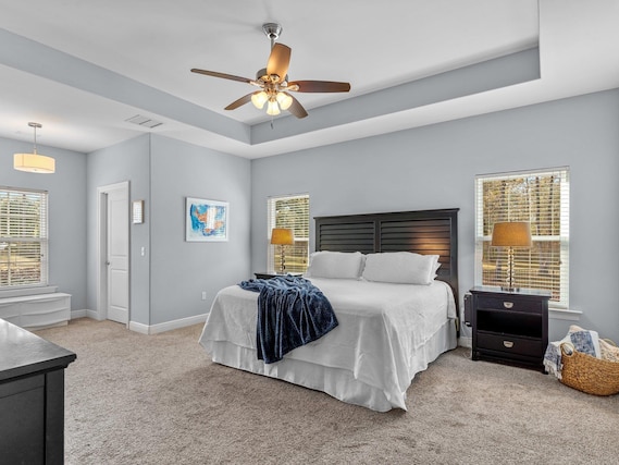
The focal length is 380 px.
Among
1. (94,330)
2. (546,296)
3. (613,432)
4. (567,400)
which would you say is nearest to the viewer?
(613,432)

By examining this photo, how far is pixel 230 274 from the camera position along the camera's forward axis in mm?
6190

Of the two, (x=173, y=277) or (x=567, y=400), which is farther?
(x=173, y=277)

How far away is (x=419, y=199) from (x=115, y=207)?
4444 mm

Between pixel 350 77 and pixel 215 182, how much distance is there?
2846 millimetres

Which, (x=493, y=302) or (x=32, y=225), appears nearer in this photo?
(x=493, y=302)

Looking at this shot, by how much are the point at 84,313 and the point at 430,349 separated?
545 centimetres

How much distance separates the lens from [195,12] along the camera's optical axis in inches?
113

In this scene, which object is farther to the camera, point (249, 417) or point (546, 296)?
point (546, 296)

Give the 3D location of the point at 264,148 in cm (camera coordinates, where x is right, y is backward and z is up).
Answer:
(-69, -584, 130)

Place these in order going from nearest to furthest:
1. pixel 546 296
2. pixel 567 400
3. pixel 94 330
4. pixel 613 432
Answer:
pixel 613 432, pixel 567 400, pixel 546 296, pixel 94 330

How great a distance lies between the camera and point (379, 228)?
4983mm

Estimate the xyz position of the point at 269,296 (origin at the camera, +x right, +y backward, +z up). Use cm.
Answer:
(-35, -331, -56)

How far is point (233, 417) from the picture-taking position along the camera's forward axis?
2687 mm

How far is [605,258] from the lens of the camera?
142 inches

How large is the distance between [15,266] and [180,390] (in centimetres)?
395

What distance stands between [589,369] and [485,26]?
2.91m

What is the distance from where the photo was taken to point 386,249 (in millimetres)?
4888

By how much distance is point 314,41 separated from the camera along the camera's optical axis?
3.33 m

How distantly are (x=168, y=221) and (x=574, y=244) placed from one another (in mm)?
4885

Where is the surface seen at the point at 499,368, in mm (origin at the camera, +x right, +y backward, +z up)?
(1833, -3606, -1309)

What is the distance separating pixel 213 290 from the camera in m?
5.89

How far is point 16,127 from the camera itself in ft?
15.9
